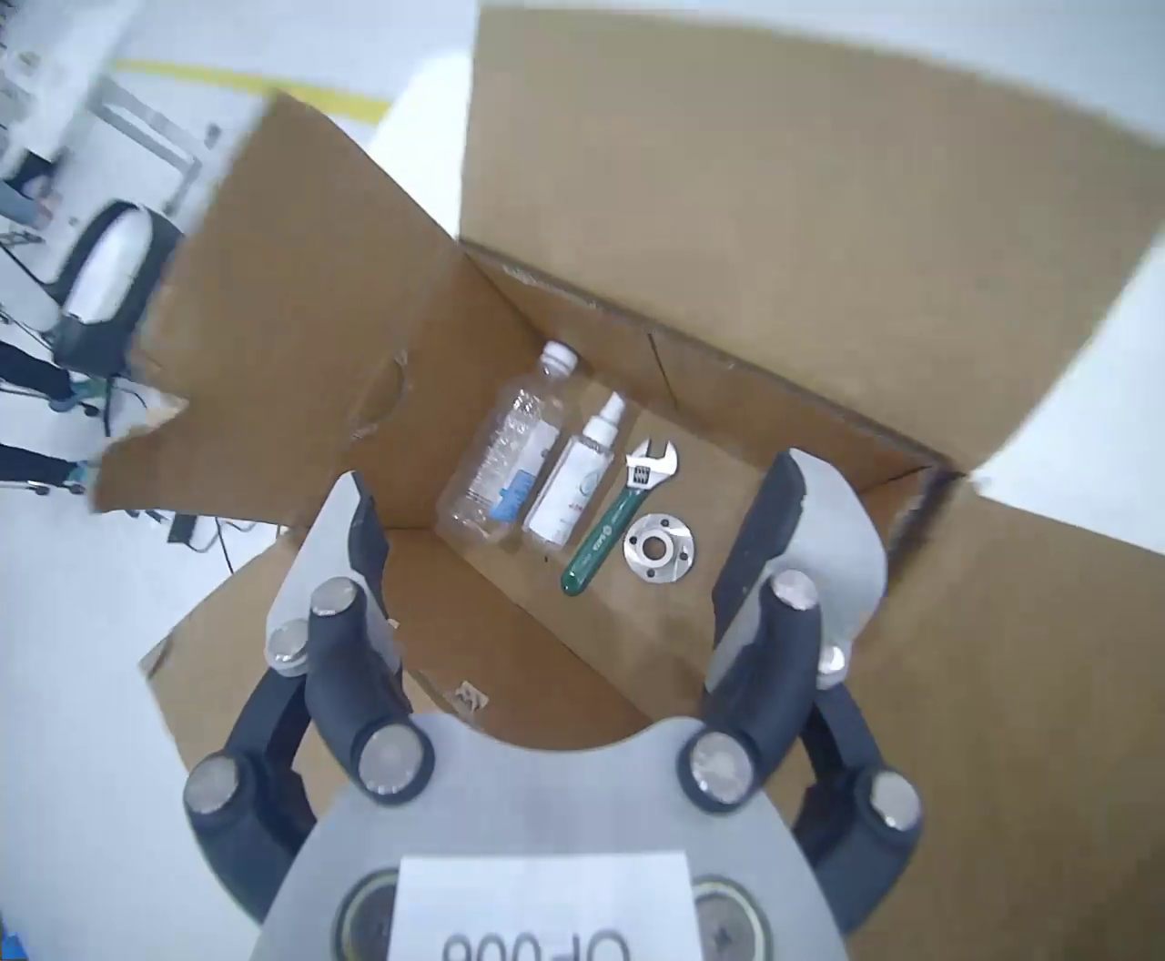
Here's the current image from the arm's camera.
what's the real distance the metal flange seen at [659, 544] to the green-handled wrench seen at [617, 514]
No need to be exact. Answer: 4 centimeters
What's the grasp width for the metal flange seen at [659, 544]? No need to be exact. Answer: 6 centimeters
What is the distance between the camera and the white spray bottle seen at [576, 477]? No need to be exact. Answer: 35 centimeters
